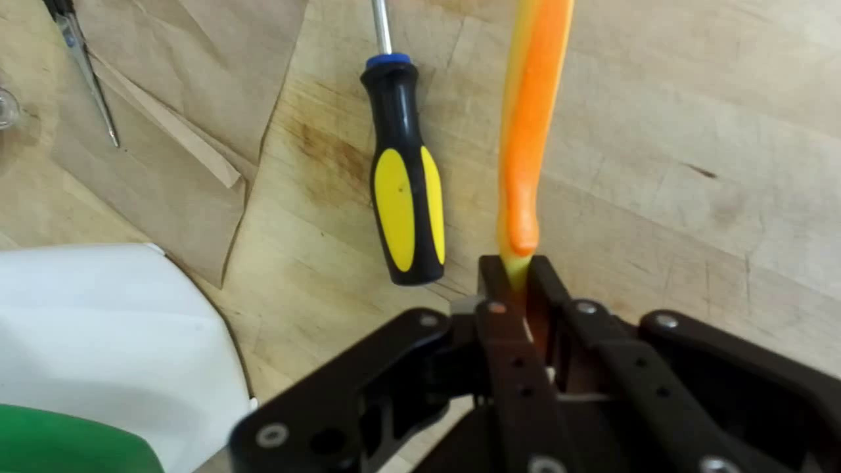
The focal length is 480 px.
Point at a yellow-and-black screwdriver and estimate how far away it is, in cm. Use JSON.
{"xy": [409, 197], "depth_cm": 19.6}
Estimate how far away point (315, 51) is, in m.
0.229
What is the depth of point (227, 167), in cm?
26.3
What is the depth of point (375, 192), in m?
0.203
